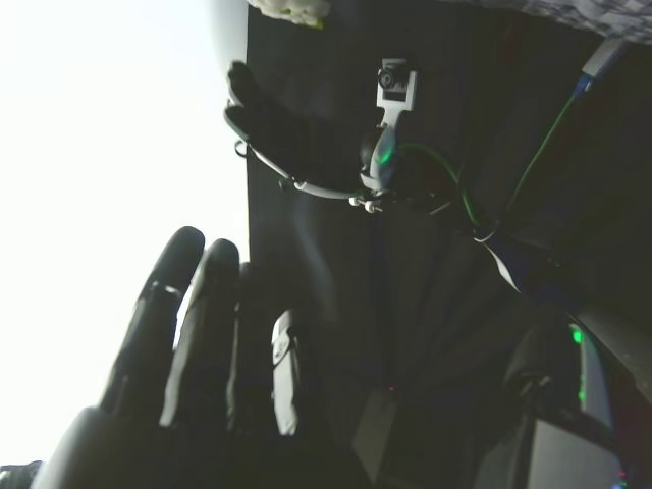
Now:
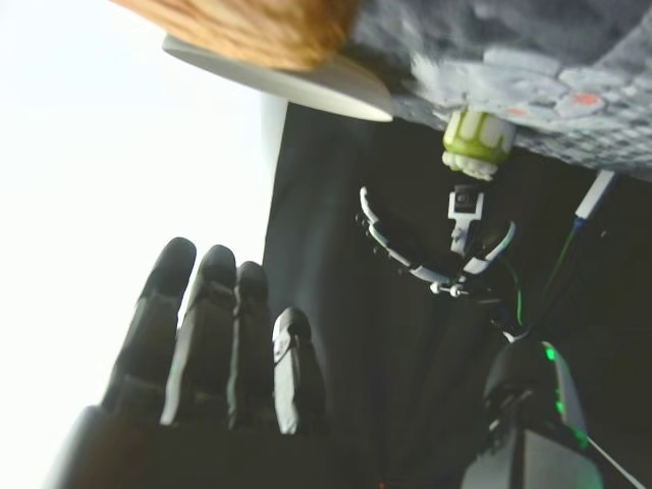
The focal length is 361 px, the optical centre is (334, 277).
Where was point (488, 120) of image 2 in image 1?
out of view
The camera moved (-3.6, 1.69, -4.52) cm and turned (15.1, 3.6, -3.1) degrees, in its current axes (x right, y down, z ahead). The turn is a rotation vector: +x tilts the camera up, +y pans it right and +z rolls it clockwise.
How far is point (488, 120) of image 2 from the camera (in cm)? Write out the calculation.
In image 1: out of view, so can't triangulate
Depth ~ 29.4 cm
